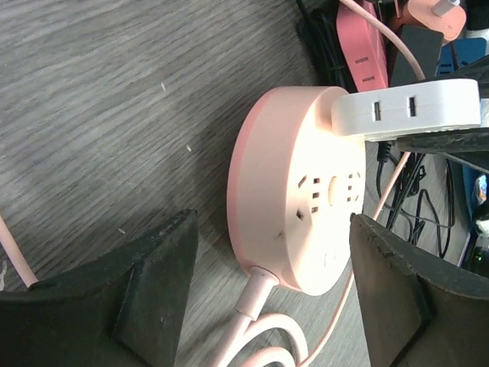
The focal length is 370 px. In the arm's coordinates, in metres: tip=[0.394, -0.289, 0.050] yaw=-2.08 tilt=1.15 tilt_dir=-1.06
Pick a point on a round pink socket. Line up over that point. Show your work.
Round pink socket: at (292, 196)
Where the gripper would land: (272, 215)
Offset right in the picture ≈ -0.006 m, after correcting for the viewing angle (in raw pixels, the point is right of the landing spot)
Offset up in the picture ≈ 0.008 m
Picture right, in the arm's axes = (cos(yaw), sin(yaw)) = (cos(-2.08), sin(-2.08)) = (-0.487, -0.873)
Picture up, in the arm's axes = (-sin(yaw), cos(yaw)) = (0.873, -0.487)
Move = offset right × picture right + offset up × picture up = -0.006 × (-0.487, -0.873) + 0.008 × (0.873, -0.487) = (0.010, 0.001) m
Target = tip + move = (0.394, -0.289) + (0.010, 0.001) = (0.404, -0.288) m
Distance to move = √(0.010² + 0.001²) = 0.010 m
Lined up to begin with (within 0.02 m)? 0.010 < 0.02, so yes
